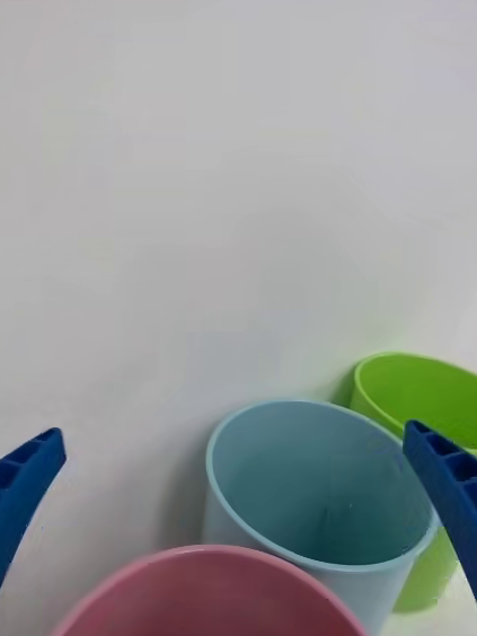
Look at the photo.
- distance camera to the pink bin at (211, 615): 10.5 in.
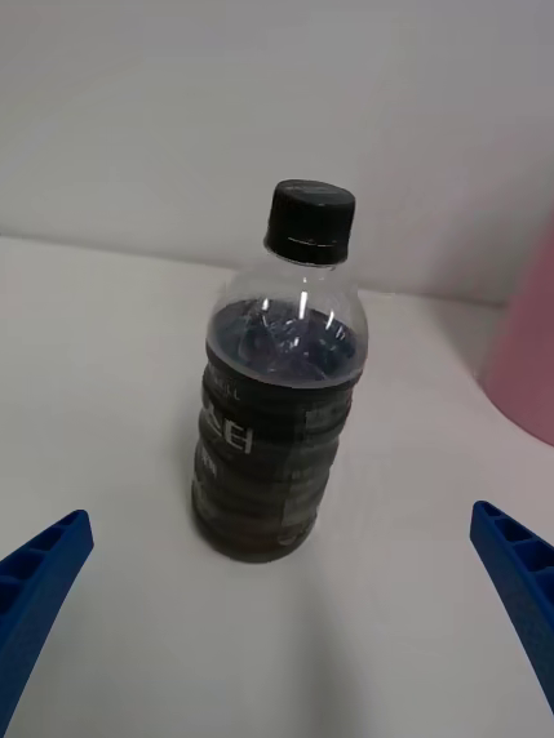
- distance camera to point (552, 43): 17.5 in.
